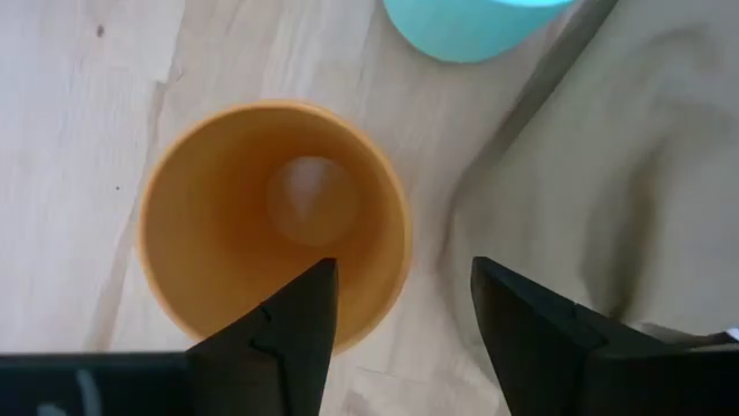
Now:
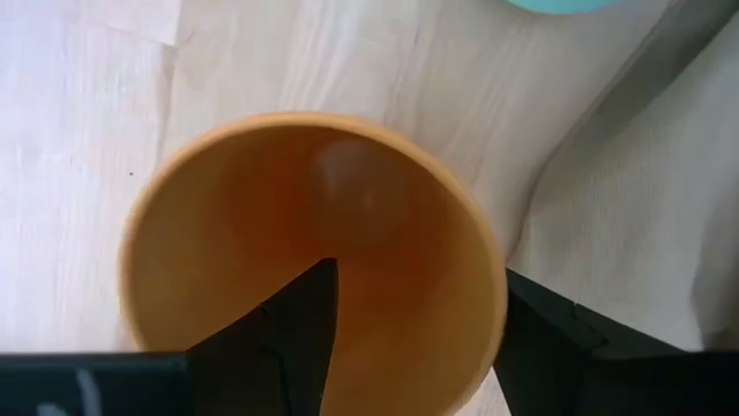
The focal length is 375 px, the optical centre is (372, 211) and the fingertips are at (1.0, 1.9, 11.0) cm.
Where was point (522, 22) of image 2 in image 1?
[437, 70]
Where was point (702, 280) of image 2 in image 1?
[588, 267]
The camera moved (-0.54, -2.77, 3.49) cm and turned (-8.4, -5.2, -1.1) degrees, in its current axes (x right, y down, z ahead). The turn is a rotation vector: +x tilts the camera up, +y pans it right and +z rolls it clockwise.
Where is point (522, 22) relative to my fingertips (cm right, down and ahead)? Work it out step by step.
In image 1: (437, 70)
Lens distortion: small
Corrected for the turn = (437, 70) rotated by (8.4, 5.2, 1.1) degrees = (482, 1)
Parallax in x = 482 - 522 = -40 px
Pixels from centre = 482 - 372 = 110 px
Depth = (focal length * move right - pixels from centre * move ahead) / parallax = (375 * (-0.54) - 110 * 3.49) / (-40) = (-202.5 - 383.9) / (-40) = -586.4 / (-40) = 14.7 cm
Right of the camera = (x - centre x) * depth / focal length = (522 - 372) * 14.7 / 375 = 5.9 cm
Down from the camera = (y - centre y) * depth / focal length = (22 - 211) * 14.7 / 375 = -7.4 cm
Offset = (right, down, depth) - fingertips = (5.9, -7.4, 14.7) - (1.0, 1.9, 11.0) = (4.9, -9.3, 3.7) cm
Between the fingers? no
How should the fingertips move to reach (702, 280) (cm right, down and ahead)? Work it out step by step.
In image 1: (588, 267)
Lens distortion: small
Corrected for the turn = (588, 267) rotated by (8.4, 5.2, 1.1) degrees = (632, 218)
Parallax in x = 632 - 702 = -70 px
Pixels from centre = 632 - 372 = 260 px
Depth = (focal length * move right - pixels from centre * move ahead) / parallax = (375 * (-0.54) - 260 * 3.49) / (-70) = (-202.5 - 907.4) / (-70) = -1109.9 / (-70) = 15.9 cm
Right of the camera ≈ 14.2 cm
Down from the camera ≈ 2.9 cm
Offset = (right, down, depth) - fingertips = (14.2, 2.9, 15.9) - (1.0, 1.9, 11.0) = (13.2, 1.0, 4.9) cm
Between the fingers? no
